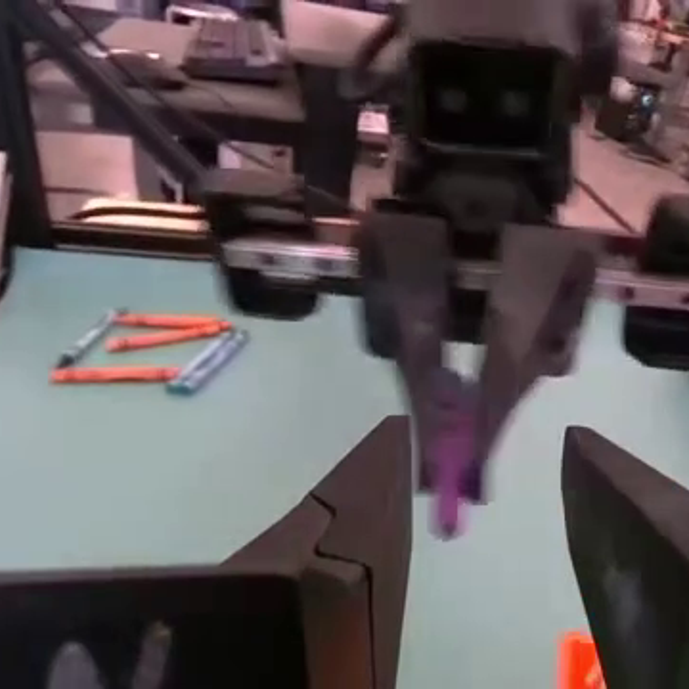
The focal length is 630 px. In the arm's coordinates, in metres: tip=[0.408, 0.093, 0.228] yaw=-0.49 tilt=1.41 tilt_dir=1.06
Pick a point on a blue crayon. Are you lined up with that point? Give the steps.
Blue crayon: at (224, 347)
Where the gripper would land if lowered vertically: below the picture
Offset right in the picture: about -0.154 m
Offset up in the picture: about 0.344 m
Picture right, in the arm's axes = (cos(yaw), sin(yaw)) = (cos(-0.49), sin(-0.49)) = (0.882, -0.471)
Picture up, in the arm's axes = (-sin(yaw), cos(yaw)) = (0.471, 0.882)
Move = offset right * picture right + offset up * picture up = -0.154 * (0.882, -0.471) + 0.344 * (0.471, 0.882) = (0.026, 0.376) m
New position = tip + move = (0.408, 0.093) + (0.026, 0.376) = (0.434, 0.469) m
Length of the move = sqrt(0.026^2 + 0.376^2) = 0.377 m
Lined up (within 0.02 m)? 0.377 >= 0.02, so no
